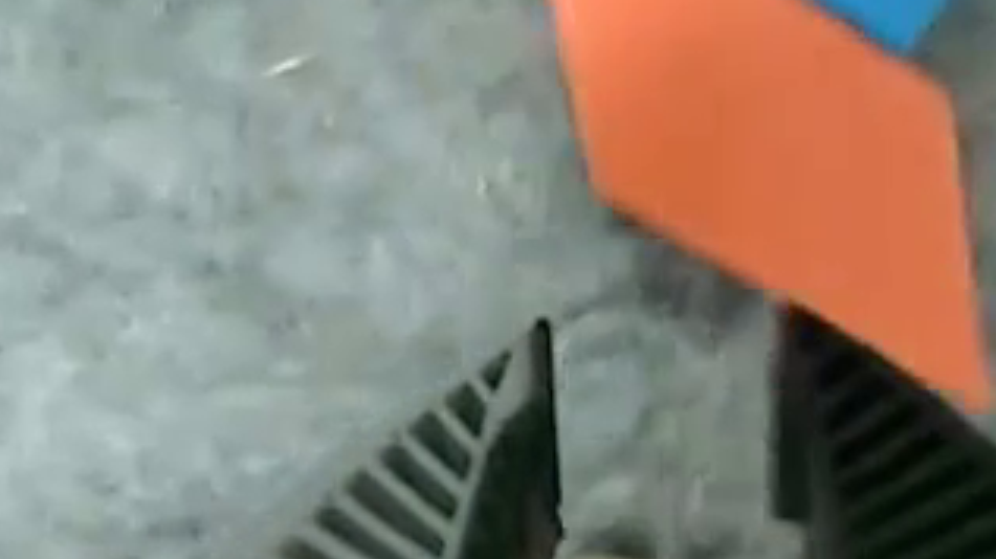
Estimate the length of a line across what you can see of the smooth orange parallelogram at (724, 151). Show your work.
True span ≈ 2.7 cm
Edge pixels: (666, 237), (820, 11)
Span in pixels = sqrt((820 - 666)^2 + (237 - 11)^2) = 273 px
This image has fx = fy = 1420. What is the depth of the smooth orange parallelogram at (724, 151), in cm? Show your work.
Distance from the camera = focal length * true span / span in pixels = 1420 * 2.7 / 273 = 14.0 cm
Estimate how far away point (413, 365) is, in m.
0.146
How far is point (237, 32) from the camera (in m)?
0.133
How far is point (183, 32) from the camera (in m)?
0.132
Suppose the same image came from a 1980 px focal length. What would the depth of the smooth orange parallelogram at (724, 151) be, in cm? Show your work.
Distance from the camera = focal length * true span / span in pixels = 1980 * 2.7 / 273 = 19.6 cm
